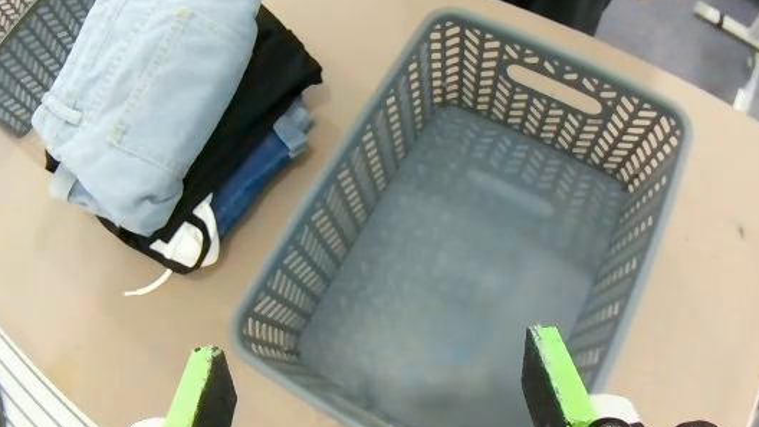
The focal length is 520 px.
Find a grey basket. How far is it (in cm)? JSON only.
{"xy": [485, 207], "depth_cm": 46.1}
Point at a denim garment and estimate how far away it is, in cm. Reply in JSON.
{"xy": [137, 99], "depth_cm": 39.1}
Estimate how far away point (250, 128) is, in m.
0.445
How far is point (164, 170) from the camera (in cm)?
38.7
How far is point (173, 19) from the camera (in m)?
0.397
